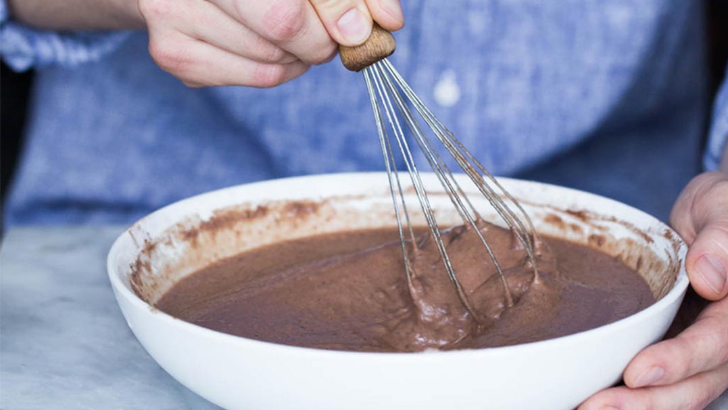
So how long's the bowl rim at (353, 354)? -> The true length of the bowl rim at (353, 354), not its pixel size, is 21.5 centimeters.
